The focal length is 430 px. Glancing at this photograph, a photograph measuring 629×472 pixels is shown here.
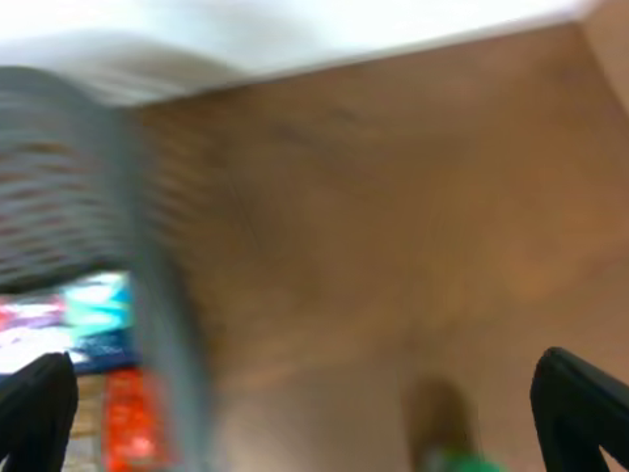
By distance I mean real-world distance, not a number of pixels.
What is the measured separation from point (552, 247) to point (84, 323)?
513 mm

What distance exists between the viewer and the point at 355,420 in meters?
0.437

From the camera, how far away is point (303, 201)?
495 mm

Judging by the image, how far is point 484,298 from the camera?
485 millimetres

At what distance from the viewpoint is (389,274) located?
1.581 ft

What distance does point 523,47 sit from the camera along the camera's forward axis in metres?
0.587

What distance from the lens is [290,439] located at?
426 millimetres

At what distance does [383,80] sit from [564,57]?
264 millimetres

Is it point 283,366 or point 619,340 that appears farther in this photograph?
point 619,340

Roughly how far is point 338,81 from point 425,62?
0.123 m

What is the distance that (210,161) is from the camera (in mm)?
499

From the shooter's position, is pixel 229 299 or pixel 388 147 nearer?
pixel 229 299

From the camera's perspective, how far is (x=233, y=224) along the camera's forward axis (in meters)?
0.480

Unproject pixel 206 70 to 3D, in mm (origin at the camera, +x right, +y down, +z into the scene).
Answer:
(-127, -195, 495)

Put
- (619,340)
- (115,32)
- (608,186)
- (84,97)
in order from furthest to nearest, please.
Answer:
1. (608,186)
2. (619,340)
3. (115,32)
4. (84,97)

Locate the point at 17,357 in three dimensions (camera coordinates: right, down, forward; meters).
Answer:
(-0.263, 0.107, 0.369)

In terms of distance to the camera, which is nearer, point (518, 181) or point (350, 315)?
point (350, 315)

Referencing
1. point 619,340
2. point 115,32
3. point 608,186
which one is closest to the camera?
point 115,32

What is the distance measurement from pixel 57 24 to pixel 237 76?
0.668ft

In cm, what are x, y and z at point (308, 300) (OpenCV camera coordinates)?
(-0.7, 7.1, 46.5)

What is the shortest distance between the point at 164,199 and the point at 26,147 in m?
0.246

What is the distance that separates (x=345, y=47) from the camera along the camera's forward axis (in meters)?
0.539

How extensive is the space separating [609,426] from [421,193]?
1.496ft
